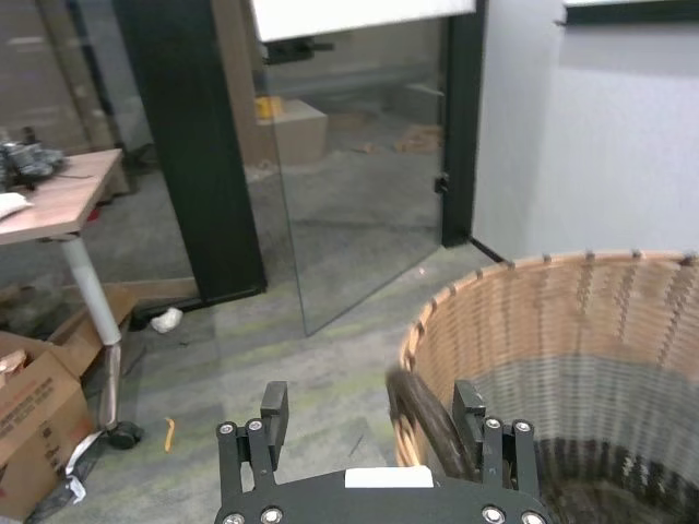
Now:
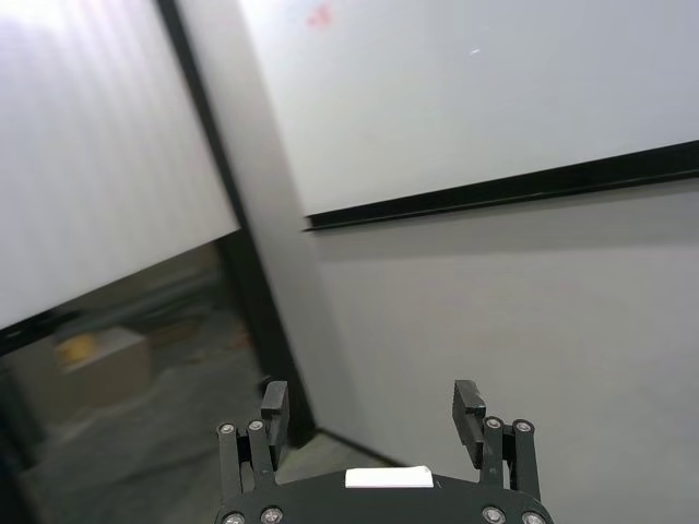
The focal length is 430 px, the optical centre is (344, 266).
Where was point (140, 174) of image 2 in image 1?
out of view
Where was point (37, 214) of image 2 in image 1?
out of view
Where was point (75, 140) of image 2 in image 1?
out of view
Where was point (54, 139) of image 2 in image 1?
out of view
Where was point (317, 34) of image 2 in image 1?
out of view
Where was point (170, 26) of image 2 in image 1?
out of view
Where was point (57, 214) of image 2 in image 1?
out of view
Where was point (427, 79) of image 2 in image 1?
out of view
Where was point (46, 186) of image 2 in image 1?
out of view
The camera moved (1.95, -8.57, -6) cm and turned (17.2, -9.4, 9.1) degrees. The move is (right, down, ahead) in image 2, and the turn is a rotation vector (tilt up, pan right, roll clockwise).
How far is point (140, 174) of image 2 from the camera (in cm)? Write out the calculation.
In image 1: out of view, so can't triangulate
Depth by eye ≈ 136.6 cm
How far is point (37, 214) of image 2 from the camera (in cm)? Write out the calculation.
In image 1: out of view, so can't triangulate
Depth by eye ≈ 114.7 cm
